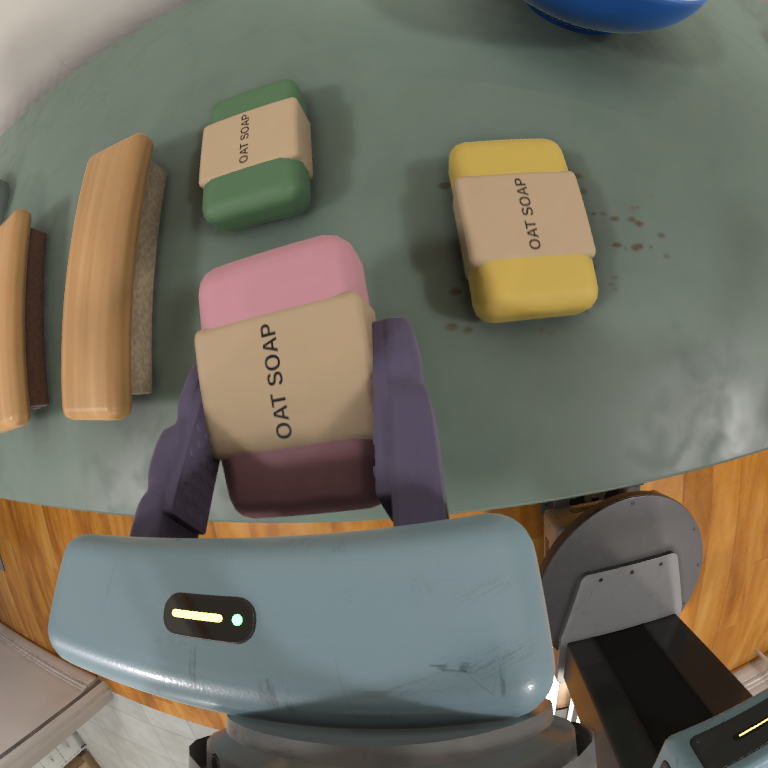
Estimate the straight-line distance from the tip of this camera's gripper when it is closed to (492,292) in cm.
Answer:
5.2

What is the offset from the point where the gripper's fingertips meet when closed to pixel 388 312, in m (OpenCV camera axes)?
(0.005, -0.019, 0.052)

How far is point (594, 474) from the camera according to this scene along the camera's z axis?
0.513 feet

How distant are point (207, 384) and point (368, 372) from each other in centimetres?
4.8

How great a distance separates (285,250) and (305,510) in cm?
7.3

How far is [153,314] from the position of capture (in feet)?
0.617

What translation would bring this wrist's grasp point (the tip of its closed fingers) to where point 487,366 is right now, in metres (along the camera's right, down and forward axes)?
(0.047, 0.005, 0.045)

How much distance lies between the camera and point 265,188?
15.2cm

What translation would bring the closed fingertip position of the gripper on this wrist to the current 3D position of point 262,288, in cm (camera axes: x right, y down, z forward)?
(-3.1, -1.4, -1.4)

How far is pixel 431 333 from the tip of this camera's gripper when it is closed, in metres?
0.055

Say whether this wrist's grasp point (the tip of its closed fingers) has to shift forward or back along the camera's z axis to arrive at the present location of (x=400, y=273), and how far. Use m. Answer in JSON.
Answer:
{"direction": "forward", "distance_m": 0.051}

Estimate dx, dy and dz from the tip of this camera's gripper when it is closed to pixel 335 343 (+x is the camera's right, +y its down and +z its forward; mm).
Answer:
(-10, 2, -18)

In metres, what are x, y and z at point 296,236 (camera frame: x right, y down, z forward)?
(-0.042, -0.071, 0.176)

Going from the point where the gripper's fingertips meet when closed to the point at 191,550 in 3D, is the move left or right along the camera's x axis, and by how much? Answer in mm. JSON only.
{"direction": "left", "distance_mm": 33}

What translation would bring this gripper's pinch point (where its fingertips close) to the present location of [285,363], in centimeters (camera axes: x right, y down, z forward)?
(-2.4, 0.7, -1.6)

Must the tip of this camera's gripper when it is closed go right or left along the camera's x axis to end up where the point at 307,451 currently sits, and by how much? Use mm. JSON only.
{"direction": "left", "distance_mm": 18}

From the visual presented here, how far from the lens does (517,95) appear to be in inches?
6.31

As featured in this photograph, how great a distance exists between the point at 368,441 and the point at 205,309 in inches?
2.45

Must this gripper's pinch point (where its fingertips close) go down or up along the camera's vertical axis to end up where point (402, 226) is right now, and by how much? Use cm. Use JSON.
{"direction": "up", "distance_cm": 5.9}

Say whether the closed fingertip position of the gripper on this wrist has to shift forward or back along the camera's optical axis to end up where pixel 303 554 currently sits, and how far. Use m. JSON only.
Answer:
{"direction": "back", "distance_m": 0.062}
